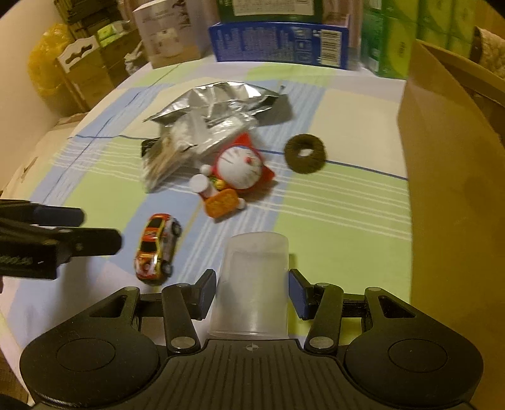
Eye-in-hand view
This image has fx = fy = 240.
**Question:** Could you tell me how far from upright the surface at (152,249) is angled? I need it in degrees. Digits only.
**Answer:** 82

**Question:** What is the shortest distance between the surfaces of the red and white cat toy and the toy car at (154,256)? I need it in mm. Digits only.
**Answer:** 27

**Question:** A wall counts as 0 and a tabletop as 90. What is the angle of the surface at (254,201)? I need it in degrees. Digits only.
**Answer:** 90

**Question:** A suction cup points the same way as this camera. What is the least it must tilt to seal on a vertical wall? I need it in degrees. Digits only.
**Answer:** 54

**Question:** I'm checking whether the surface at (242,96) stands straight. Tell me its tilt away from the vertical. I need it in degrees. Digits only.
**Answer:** 51

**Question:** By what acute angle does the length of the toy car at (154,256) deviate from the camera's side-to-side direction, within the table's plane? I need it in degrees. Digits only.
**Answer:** 85

